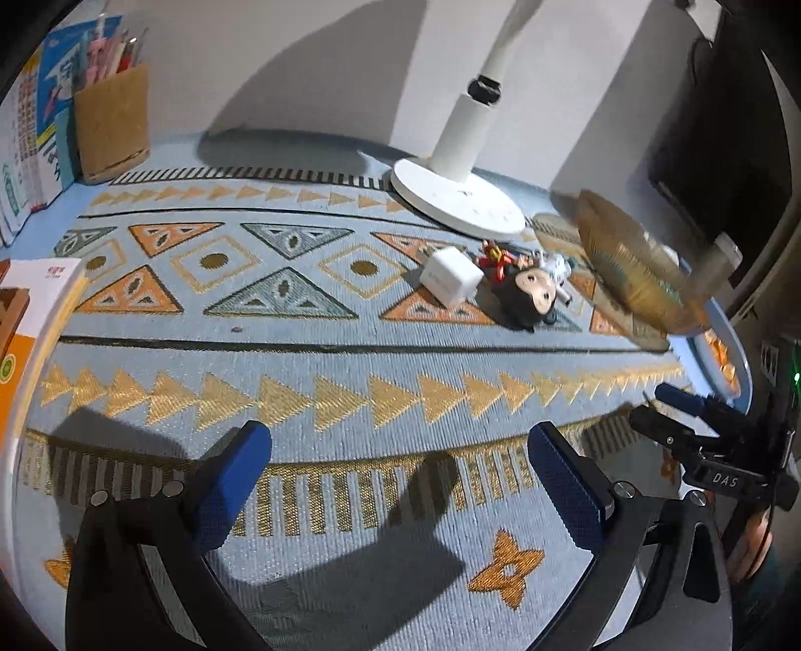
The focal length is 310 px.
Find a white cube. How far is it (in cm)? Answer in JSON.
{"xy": [451, 277], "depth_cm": 18.3}
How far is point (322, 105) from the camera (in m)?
0.28
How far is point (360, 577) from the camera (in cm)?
9.1
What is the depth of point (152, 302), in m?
0.13
